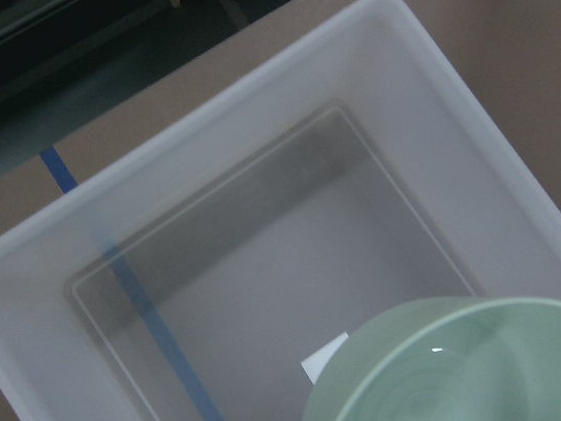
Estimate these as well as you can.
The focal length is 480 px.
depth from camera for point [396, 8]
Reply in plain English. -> Relative to the camera, point [396, 8] sits at a depth of 22.9 centimeters.
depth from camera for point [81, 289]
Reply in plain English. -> Relative to the camera, point [81, 289] sits at a depth of 29.4 centimeters.
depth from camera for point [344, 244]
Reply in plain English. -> Relative to the camera, point [344, 244] sits at a depth of 31.3 centimeters.
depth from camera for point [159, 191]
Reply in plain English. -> Relative to the camera, point [159, 191] sits at a depth of 26.2 centimeters.
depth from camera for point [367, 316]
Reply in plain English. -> Relative to the camera, point [367, 316] sits at a depth of 30.4 centimeters.
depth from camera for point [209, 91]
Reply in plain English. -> Relative to the camera, point [209, 91] sits at a depth of 32.4 centimeters.
